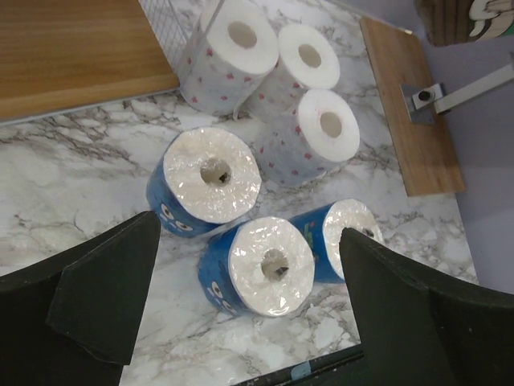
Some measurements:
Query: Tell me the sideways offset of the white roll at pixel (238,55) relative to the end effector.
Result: Left 0.019 m
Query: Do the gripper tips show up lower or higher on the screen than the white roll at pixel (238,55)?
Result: Lower
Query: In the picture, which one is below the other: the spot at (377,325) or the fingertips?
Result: The spot at (377,325)
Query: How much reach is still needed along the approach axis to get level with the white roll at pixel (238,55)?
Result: 0.294 m
